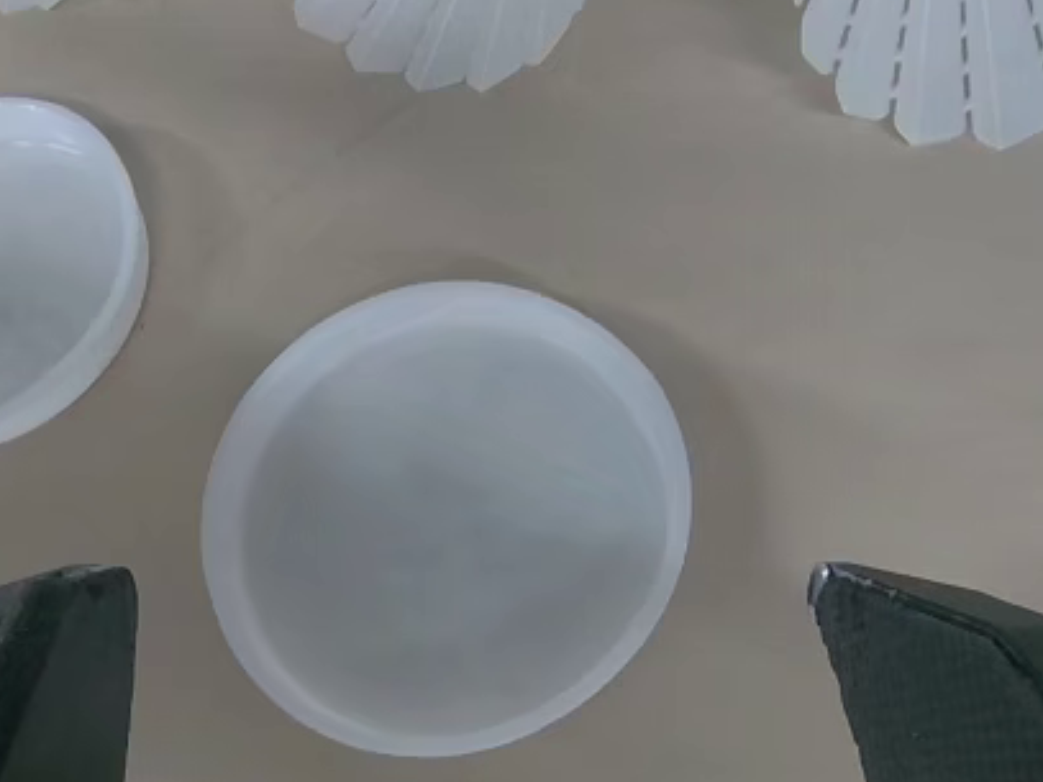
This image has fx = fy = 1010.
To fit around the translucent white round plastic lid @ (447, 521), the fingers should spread 6.2 cm.
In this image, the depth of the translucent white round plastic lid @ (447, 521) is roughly 12.7 cm.
